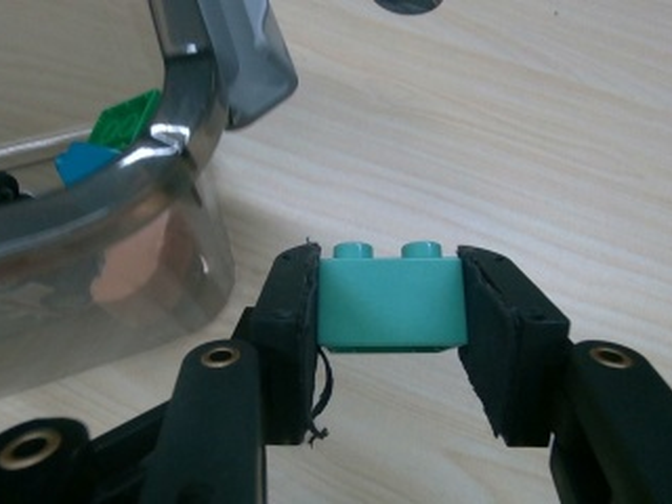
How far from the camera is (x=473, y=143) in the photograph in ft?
0.803

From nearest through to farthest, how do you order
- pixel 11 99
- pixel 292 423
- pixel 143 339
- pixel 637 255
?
pixel 292 423
pixel 143 339
pixel 637 255
pixel 11 99

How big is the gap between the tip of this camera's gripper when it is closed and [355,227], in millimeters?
113

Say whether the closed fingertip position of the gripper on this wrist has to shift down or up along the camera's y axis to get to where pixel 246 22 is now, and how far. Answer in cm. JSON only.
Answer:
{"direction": "up", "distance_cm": 5.8}

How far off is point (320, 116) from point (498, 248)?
119 millimetres

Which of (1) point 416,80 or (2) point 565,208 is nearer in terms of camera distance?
(2) point 565,208

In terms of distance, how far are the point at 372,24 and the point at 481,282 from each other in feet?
0.809

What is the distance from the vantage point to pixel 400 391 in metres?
0.192

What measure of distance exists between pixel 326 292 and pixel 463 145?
17.7cm

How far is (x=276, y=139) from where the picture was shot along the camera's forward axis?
0.806 ft

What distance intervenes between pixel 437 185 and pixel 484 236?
0.035 metres

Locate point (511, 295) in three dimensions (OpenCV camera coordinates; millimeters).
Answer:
(31, 8, 79)

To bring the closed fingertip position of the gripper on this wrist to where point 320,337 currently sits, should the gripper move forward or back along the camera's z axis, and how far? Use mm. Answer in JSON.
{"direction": "back", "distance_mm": 19}

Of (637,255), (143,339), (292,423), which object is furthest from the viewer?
(637,255)

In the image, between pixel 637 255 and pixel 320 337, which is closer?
pixel 320 337

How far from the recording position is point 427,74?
26.6 centimetres

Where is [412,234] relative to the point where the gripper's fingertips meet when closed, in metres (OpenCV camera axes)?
(0.025, -0.015, 0.110)

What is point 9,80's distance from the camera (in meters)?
0.263

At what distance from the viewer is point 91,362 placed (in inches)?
7.34

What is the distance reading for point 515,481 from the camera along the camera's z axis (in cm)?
17.7

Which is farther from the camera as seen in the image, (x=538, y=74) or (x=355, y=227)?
(x=538, y=74)

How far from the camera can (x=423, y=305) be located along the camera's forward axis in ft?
0.307

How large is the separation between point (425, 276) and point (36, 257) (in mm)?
72

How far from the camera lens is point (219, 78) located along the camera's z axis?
95 mm

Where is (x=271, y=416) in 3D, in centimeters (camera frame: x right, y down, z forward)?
(-1.1, 2.7, 7.6)

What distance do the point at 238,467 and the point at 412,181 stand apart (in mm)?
200

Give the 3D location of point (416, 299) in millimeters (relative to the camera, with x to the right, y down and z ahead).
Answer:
(17, 10, 94)
